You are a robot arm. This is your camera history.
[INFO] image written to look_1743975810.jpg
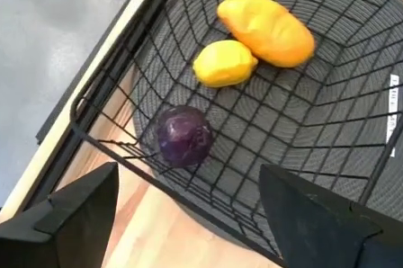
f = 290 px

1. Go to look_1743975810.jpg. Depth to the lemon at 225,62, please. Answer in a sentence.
From where the picture was taken, the lemon at 225,62 is about 12.3 inches away.
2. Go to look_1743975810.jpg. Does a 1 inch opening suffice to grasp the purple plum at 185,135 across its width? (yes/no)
no
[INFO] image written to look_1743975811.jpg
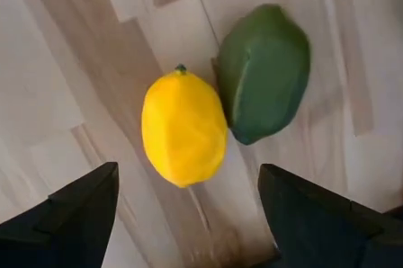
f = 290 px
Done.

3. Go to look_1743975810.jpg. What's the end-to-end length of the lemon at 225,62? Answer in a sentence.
The span of the lemon at 225,62 along its longest direction is 2.7 inches.
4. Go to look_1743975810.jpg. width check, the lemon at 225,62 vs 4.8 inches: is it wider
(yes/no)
no
